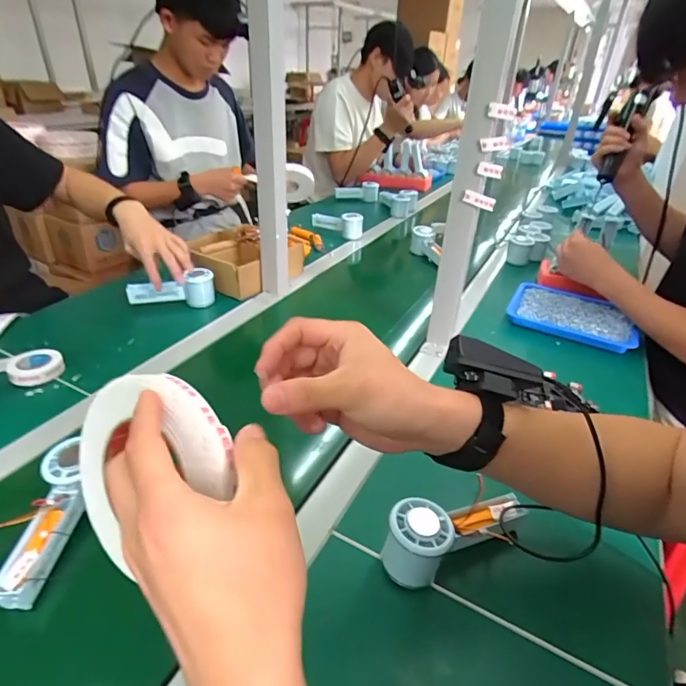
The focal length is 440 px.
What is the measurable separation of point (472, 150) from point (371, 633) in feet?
1.88

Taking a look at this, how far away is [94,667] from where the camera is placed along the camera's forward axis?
82.1cm

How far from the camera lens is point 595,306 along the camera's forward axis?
2.821 feet

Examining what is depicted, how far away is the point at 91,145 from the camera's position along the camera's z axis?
1.32 meters

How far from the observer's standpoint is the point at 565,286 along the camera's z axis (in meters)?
0.92

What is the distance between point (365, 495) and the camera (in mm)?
472

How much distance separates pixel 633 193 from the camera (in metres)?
1.16

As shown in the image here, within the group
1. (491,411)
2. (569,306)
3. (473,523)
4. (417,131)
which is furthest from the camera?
(417,131)

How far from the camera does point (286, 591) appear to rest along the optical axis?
0.19 m

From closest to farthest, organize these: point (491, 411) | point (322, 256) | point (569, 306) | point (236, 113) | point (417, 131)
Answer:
point (491, 411) → point (569, 306) → point (322, 256) → point (236, 113) → point (417, 131)

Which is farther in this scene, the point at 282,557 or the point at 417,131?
the point at 417,131

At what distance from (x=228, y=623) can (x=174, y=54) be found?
123.0 cm

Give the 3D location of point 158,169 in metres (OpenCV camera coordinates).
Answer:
(-0.481, -0.451, 1.137)

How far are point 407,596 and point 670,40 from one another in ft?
2.60

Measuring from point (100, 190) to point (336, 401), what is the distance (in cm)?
80.5

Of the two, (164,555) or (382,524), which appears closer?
(164,555)

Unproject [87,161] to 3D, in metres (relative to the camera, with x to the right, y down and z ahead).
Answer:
(-0.760, -0.540, 1.301)

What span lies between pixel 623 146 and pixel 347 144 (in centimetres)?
109.4

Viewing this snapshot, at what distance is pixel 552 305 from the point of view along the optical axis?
867mm

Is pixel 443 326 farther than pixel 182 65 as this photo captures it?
No

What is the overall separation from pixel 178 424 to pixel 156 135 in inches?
42.67

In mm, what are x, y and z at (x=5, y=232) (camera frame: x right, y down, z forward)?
(-634, -207, 821)

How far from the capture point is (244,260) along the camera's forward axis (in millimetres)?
911
